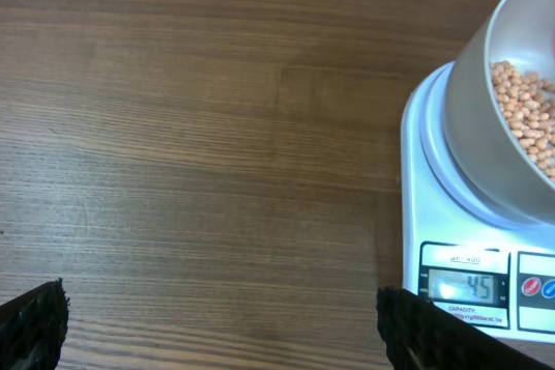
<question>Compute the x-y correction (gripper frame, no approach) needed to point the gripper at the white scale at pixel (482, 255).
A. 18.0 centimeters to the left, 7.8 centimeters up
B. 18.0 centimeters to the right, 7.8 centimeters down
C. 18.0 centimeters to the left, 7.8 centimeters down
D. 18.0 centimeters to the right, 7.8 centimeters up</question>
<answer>B</answer>
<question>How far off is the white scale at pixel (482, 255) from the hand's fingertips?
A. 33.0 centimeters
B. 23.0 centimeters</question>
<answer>B</answer>
